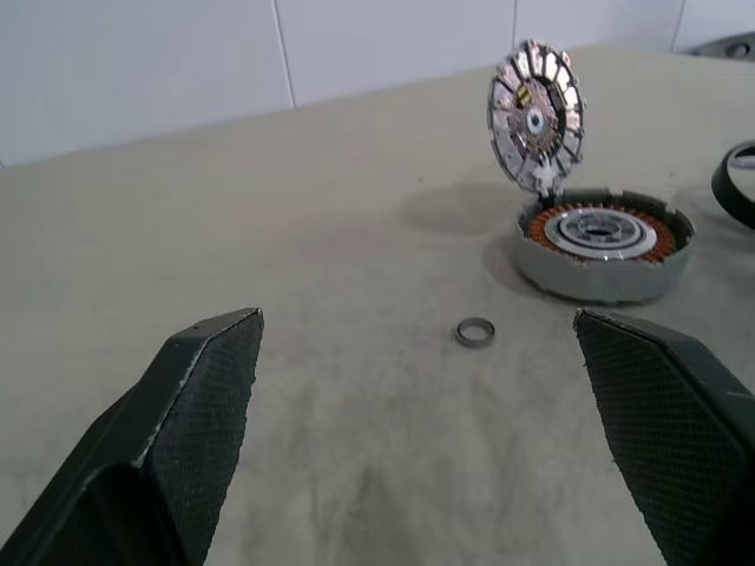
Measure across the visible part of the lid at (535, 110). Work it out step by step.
Physical size ≈ 8.6 cm
Edge pixels: (532, 192), (538, 42)
Size in the image = sqrt((538 - 532)^2 + (192 - 42)^2) = 150 px
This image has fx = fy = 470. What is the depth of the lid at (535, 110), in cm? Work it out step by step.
Distance = focal length * physical size / size in the image = 470 * 8.6 / 150 = 26.9 cm
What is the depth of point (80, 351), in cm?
24.8
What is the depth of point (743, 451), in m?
0.057
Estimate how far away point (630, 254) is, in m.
0.231
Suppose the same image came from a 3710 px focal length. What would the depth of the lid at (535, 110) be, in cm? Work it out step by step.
Distance = focal length * physical size / size in the image = 3710 * 8.6 / 150 = 212.7 cm
